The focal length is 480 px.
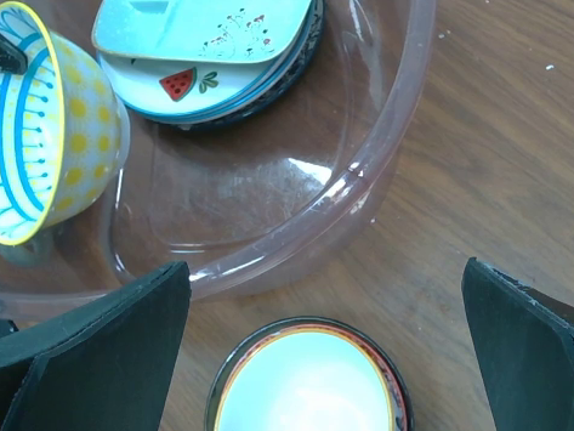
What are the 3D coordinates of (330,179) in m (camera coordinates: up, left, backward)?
(0.031, -0.037, -0.400)

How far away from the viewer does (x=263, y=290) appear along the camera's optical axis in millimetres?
389

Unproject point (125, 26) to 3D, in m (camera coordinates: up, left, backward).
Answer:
(0.171, 0.145, -0.441)

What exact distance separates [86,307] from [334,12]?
1.353 feet

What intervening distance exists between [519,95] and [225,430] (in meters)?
0.334

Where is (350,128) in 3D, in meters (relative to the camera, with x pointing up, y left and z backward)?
(0.075, -0.055, -0.409)

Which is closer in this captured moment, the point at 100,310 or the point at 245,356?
the point at 100,310

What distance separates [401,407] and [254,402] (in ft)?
0.313

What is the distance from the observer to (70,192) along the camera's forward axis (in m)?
0.235

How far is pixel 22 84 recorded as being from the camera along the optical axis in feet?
0.957

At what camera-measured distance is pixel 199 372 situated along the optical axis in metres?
0.385

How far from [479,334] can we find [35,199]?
0.259 m

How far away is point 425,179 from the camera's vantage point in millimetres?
378

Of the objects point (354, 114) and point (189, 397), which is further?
point (354, 114)

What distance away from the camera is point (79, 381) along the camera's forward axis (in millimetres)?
88

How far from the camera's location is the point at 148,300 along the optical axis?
0.393 feet

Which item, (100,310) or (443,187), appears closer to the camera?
(100,310)

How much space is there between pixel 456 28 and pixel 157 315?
0.389m

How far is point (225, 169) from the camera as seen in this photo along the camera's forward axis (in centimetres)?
43.2

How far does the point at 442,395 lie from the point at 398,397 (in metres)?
0.082

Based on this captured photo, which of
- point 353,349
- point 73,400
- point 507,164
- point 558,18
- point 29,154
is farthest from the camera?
point 558,18

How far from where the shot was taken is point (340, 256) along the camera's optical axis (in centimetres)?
37.9

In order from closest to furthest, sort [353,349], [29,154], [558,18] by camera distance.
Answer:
[353,349] → [29,154] → [558,18]
